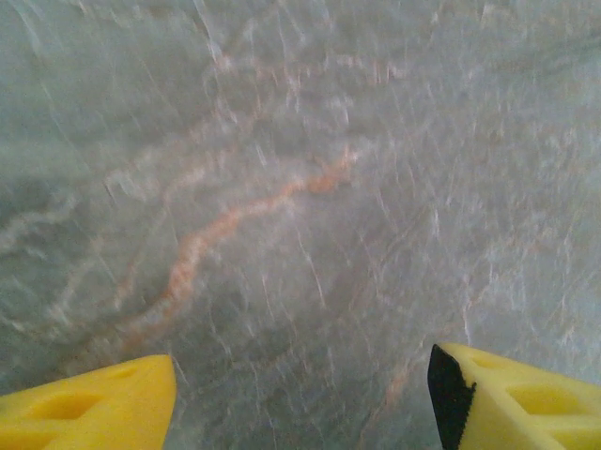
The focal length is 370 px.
Question: What's the range from the camera to the spot at pixel (274, 296)?
A) 2.4 inches
B) 5.0 inches
Answer: B

Question: Of the spot at pixel (132, 132) and the spot at pixel (504, 306), which one is farther from the camera?
A) the spot at pixel (504, 306)
B) the spot at pixel (132, 132)
Answer: A

Question: The spot at pixel (203, 276) is how far from the camera?
A) 15.1 inches
B) 10.0 inches
C) 4.4 inches
D) 6.7 inches
Answer: C

